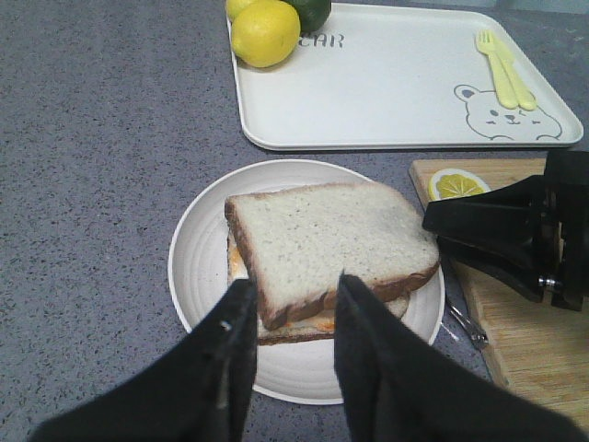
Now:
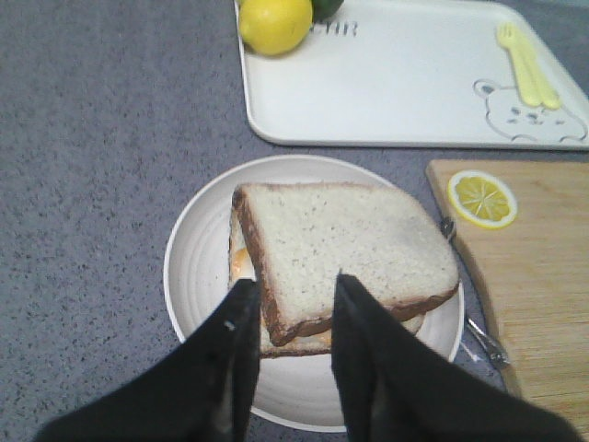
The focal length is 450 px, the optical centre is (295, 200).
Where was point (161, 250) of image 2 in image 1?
[165, 252]
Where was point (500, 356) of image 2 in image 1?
[480, 337]
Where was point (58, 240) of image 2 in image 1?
[70, 245]
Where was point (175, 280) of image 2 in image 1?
[179, 277]
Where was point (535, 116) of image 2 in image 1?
[512, 117]
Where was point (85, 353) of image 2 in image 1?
[98, 345]
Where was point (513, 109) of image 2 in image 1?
[491, 111]
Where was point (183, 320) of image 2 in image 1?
[188, 314]
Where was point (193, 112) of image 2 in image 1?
[191, 124]
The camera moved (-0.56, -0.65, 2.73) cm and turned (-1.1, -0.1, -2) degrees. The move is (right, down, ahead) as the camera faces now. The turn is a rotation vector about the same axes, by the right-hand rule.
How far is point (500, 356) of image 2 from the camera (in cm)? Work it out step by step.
In image 1: (480, 337)
Lens distortion: small
With the camera's turn undone = (480, 337) rotated by (1.1, 0.1, 2) degrees = (475, 334)
Parallax in x = 475 − 500 = -25 px
Pixels from centre = 475 − 295 = 180 px
Depth = (focal length × move right − pixels from centre × move ahead) / parallax = (450 × (-0.56) − 180 × 2.73) / (-25) = (-252 − 491.4) / (-25) = -743.4 / (-25) = 29.7 cm
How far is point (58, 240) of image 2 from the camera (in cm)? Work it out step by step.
In image 1: (70, 245)
Lens distortion: small
With the camera's turn undone = (70, 245) rotated by (1.1, 0.1, 2) degrees = (70, 228)
Parallax in x = 70 − 58 = 12 px
Pixels from centre = 70 − 295 = -225 px
Depth = (focal length × move right − pixels from centre × move ahead) / parallax = (450 × (-0.56) − (-225) × 2.73) / 12 = (-252 − (-614.25)) / 12 = 362.25 / 12 = 30.2 cm
